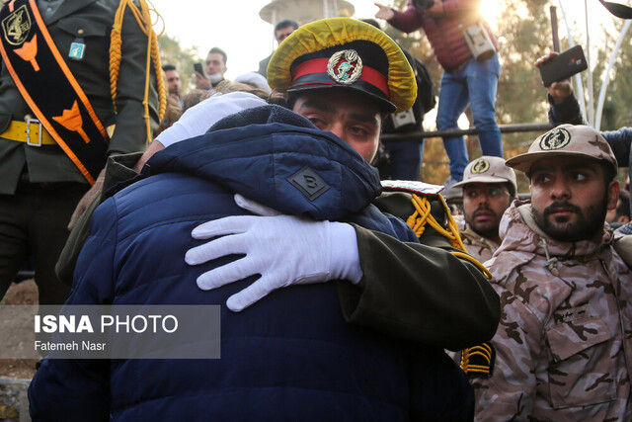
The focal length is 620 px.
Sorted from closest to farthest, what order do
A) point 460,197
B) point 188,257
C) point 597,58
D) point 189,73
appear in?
point 188,257
point 460,197
point 597,58
point 189,73

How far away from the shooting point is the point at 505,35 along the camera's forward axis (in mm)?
18828

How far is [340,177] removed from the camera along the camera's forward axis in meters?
1.34

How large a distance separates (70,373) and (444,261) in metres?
0.89

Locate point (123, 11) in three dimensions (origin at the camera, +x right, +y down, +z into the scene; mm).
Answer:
(-996, -1034, 3234)

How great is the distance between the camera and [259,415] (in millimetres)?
1179

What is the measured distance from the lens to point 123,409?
4.14 ft

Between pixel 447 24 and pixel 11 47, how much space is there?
335cm

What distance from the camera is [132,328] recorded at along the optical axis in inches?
51.7

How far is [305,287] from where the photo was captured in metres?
1.30

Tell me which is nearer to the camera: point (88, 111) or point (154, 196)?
point (154, 196)

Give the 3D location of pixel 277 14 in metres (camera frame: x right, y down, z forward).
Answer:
(-1.01, -5.25, 16.66)

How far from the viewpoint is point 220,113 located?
6.03 ft

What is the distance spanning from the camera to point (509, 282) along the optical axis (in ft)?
9.98

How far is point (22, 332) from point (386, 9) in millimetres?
3634

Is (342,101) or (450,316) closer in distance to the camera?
(450,316)

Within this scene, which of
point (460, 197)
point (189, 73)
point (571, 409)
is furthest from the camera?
point (189, 73)

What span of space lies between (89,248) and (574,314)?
229 centimetres

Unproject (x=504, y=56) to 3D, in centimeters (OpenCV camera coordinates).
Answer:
(572, -469, 1898)

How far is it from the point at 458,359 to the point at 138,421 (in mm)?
1948

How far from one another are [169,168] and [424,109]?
12.8 ft

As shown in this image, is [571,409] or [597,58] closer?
[571,409]

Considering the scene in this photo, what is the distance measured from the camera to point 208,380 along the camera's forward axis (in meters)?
1.21
